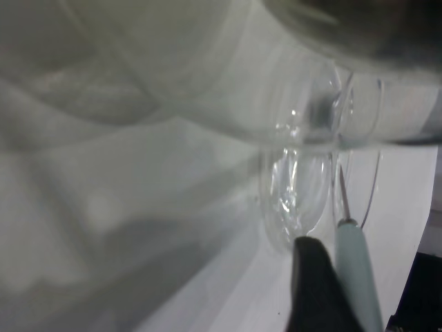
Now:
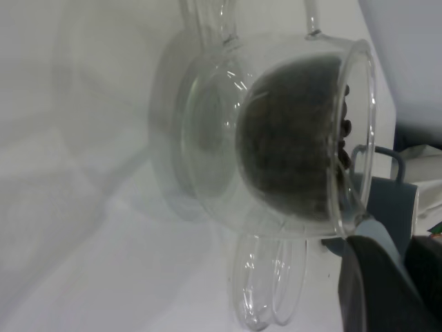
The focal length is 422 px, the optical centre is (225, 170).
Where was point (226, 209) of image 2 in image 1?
[236, 69]
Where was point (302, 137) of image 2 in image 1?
out of view
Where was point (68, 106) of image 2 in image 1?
out of view
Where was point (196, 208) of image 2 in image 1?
[167, 83]
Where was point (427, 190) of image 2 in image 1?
out of view
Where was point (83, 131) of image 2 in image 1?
out of view
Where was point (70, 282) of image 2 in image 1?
out of view
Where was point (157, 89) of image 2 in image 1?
out of view
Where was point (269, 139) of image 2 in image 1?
out of view
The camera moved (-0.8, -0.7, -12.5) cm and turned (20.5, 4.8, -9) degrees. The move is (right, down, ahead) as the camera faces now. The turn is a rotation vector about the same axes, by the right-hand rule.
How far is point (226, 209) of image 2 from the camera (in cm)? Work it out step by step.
Match in image 1: (236, 69)
Lens distortion: small
Corrected for the turn = (236, 69) rotated by (-20.5, -4.8, 9) degrees = (204, 222)
Parallax in x = 204 - 226 = -22 px
Pixels from centre = 204 - 225 = -21 px
Depth = (focal length * move right - pixels from centre * move ahead) / parallax = (422 * (-0.8) - (-21) * (-12.5)) / (-22) = (-337.6 - 262.5) / (-22) = -600.1 / (-22) = 27.3 cm
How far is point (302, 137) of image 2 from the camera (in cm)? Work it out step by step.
Match in image 1: out of view, so can't triangulate
Depth ~ 17.3 cm
